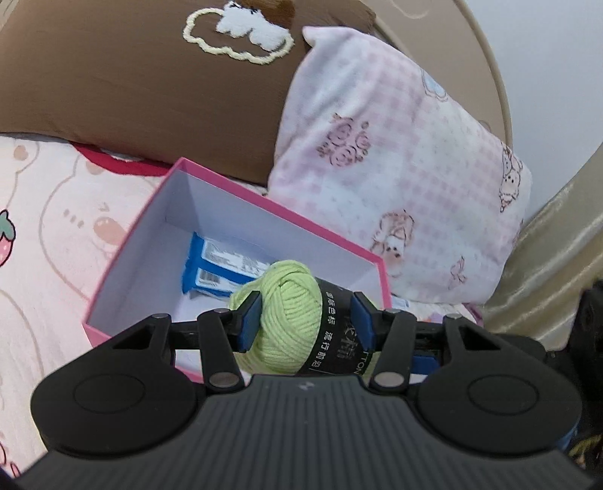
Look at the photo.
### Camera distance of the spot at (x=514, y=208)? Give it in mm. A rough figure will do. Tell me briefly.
Its depth is about 519 millimetres.

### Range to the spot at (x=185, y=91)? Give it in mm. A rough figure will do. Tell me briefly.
Close to 317 millimetres.

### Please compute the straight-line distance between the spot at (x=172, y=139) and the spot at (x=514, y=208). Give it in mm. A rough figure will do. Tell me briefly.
Looks like 701 millimetres.

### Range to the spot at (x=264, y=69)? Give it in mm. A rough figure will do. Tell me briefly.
Close to 331 millimetres.

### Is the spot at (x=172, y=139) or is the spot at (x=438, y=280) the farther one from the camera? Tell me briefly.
Probably the spot at (x=438, y=280).

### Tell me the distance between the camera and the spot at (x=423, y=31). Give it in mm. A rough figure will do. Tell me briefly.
It's roughly 380 millimetres from the lens.

